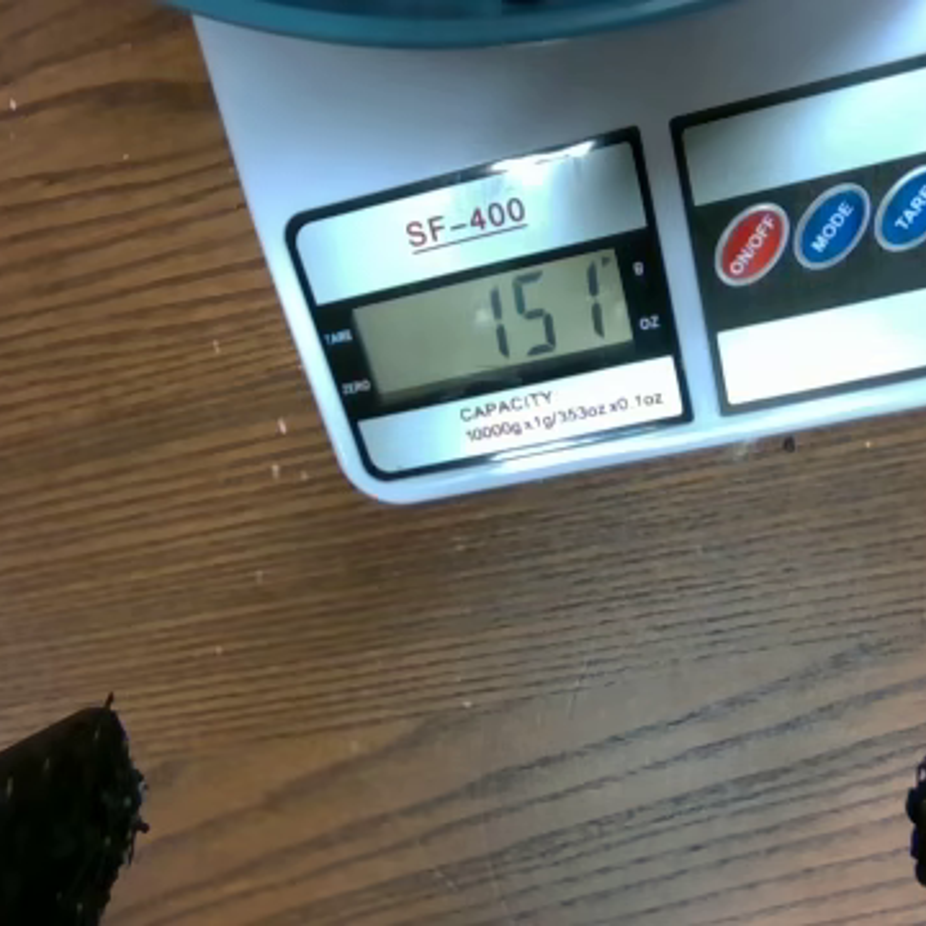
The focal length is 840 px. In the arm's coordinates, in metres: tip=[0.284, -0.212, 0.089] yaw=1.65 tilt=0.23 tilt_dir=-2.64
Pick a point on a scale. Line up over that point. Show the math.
Scale: at (729, 222)
Going straight down, the gripper lands at: (584, 509)
Offset right in the image ≈ 0.026 m
Offset up in the image ≈ 0.061 m
Image right, in the arm's axes = (cos(yaw), sin(yaw)) = (cos(1.65), sin(1.65)) = (-0.079, 0.997)
Image up, in the arm's axes = (-sin(yaw), cos(yaw)) = (-0.997, -0.079)
Move = offset right · image right + offset up · image up = 0.026 · (-0.079, 0.997) + 0.061 · (-0.997, -0.079) = (-0.063, 0.021) m
New position = tip + move = (0.284, -0.212) + (-0.063, 0.021) = (0.221, -0.191) m
Length of the move = √((-0.063)² + 0.021²) = 0.066 m
Lined up before moving (within 0.02 m)? 0.066 ≥ 0.02, so no
